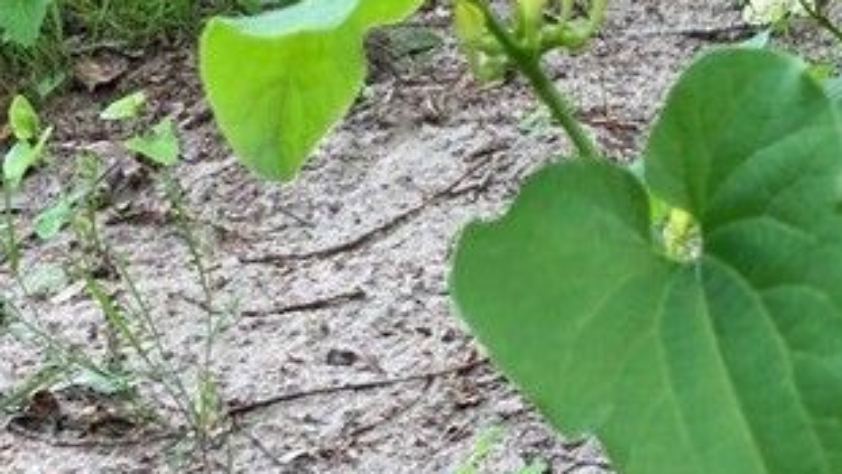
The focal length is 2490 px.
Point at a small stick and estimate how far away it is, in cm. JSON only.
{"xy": [347, 388], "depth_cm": 106.7}
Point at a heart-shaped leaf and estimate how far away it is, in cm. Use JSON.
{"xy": [702, 320], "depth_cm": 52.9}
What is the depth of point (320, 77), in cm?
59.3
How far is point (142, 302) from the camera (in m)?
1.14
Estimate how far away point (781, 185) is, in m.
0.53
